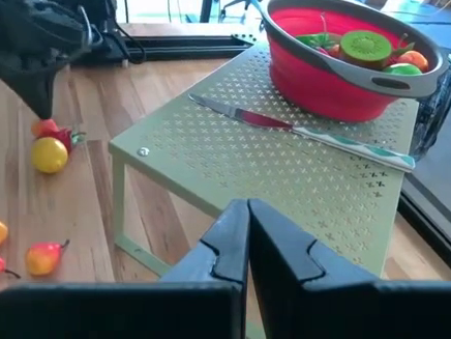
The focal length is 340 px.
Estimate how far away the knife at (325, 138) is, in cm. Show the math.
Real size ≈ 22.9 cm
Opposite edges: (190, 98), (414, 165)
Apparent size = √((414 - 190)² + (165 - 98)²) = 234 px
Depth = focal length × real size / apparent size = 340 × 22.9 / 234 = 33.3 cm
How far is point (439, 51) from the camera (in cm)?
34.4
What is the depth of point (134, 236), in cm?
38.7
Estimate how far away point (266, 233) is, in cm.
7.9
